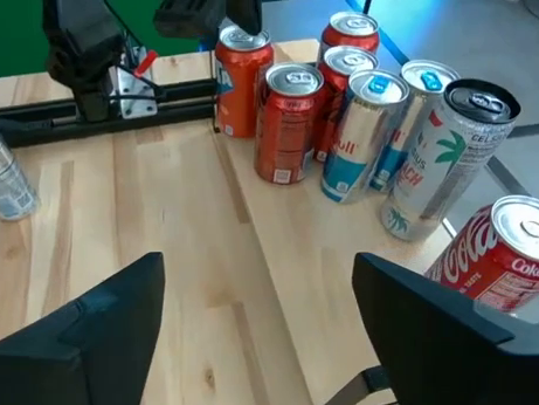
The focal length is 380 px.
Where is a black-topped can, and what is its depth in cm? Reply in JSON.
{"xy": [467, 128], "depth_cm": 27.3}
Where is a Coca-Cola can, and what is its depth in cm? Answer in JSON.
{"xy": [513, 249], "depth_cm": 23.8}
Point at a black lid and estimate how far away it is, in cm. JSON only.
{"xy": [481, 100], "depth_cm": 28.1}
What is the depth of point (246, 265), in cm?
42.2
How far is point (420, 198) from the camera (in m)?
0.336
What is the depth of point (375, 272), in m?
0.093
